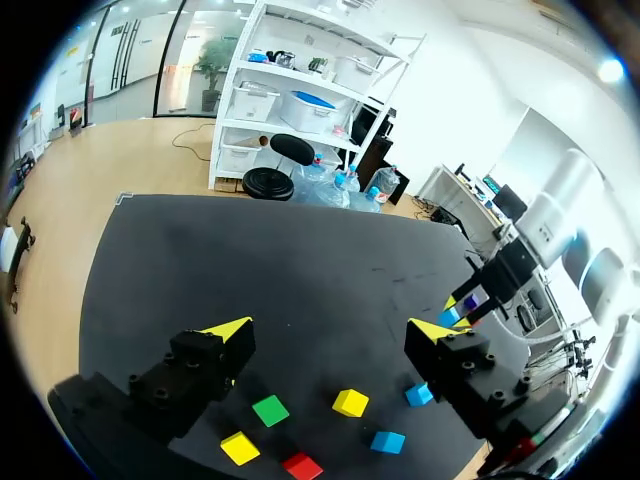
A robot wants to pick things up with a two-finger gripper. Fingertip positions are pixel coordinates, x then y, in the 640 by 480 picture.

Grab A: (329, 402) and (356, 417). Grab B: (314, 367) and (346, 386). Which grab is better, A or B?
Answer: A

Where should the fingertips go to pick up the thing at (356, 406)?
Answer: [[344, 384], [348, 422]]

